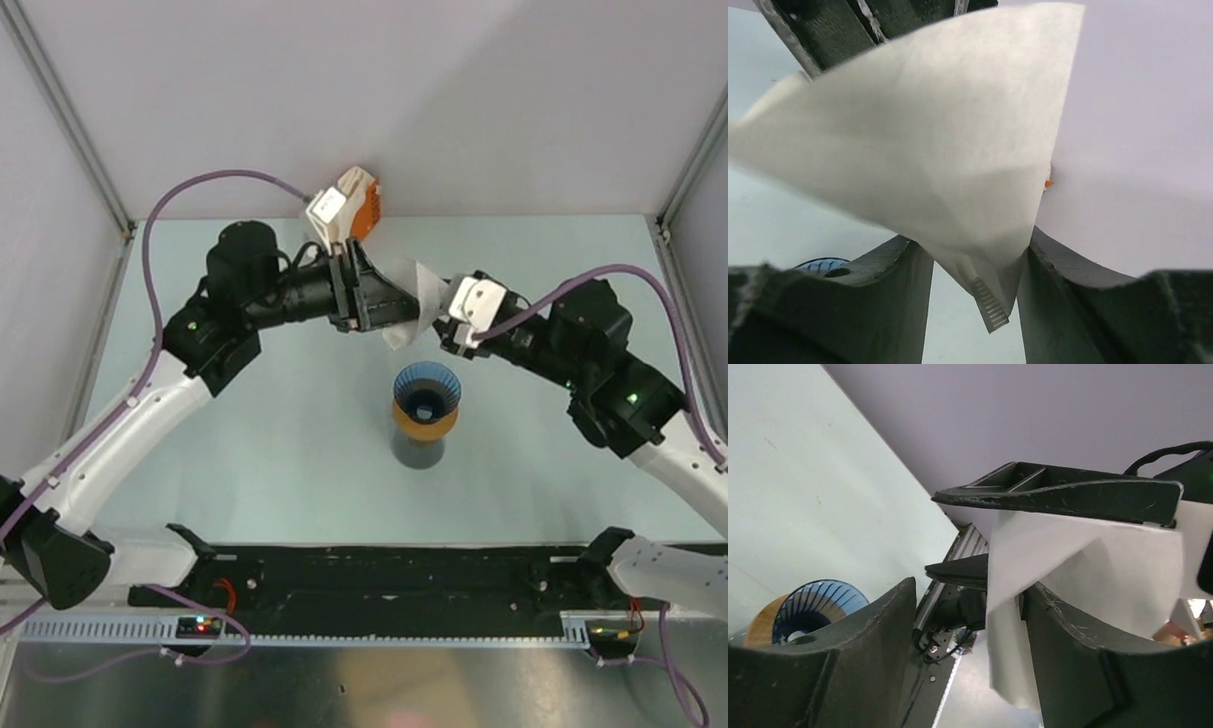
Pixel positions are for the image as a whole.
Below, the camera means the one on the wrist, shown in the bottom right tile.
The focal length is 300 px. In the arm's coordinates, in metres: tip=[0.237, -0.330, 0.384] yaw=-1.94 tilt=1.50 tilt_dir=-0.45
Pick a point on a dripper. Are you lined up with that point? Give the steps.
Dripper: at (820, 603)
Going straight down, the gripper lands at: (969, 583)
Offset right in the picture ≈ 0.006 m (measured parallel to the ground, though from here the point appears left of the landing spot)
Offset up in the picture ≈ 0.053 m (measured parallel to the ground, though from here the point appears below the landing spot)
Picture right, in the arm's axes = (cos(yaw), sin(yaw)) = (cos(-1.94), sin(-1.94)) = (-0.361, -0.933)
Picture up, in the arm's axes = (-sin(yaw), cos(yaw)) = (0.933, -0.361)
Move = offset right × picture right + offset up × picture up = 0.006 × (-0.361, -0.933) + 0.053 × (0.933, -0.361) = (0.047, -0.025) m
New position = tip + move = (0.237, -0.330) + (0.047, -0.025) = (0.284, -0.355) m
Distance to move = √(0.047² + (-0.025)²) = 0.053 m
Lined up (within 0.02 m)? 0.053 ≥ 0.02, so no
